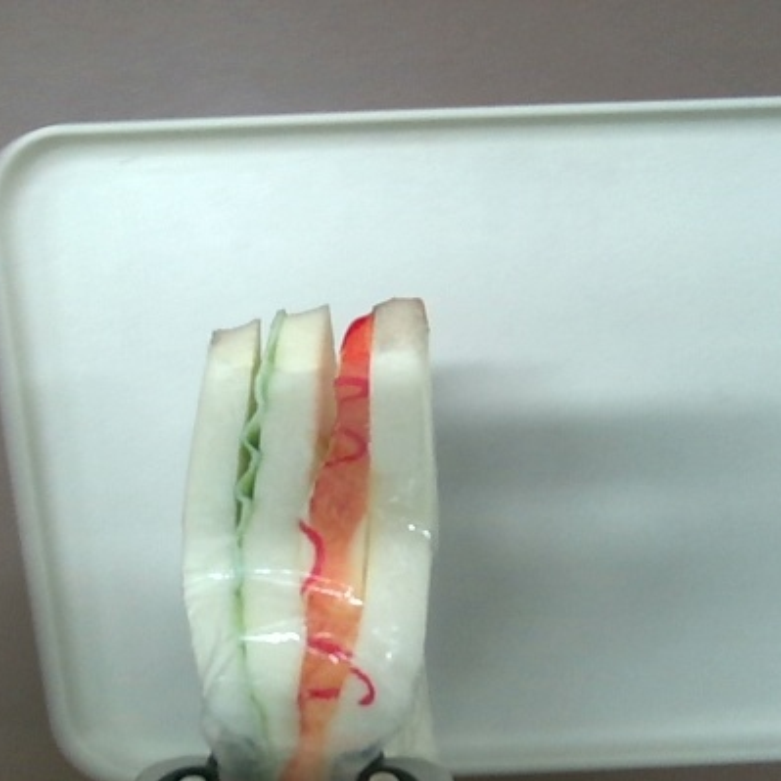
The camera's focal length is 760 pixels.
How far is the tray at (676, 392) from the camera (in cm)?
31.3
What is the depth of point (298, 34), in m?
0.270
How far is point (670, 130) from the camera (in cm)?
27.6
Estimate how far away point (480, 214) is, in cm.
28.2
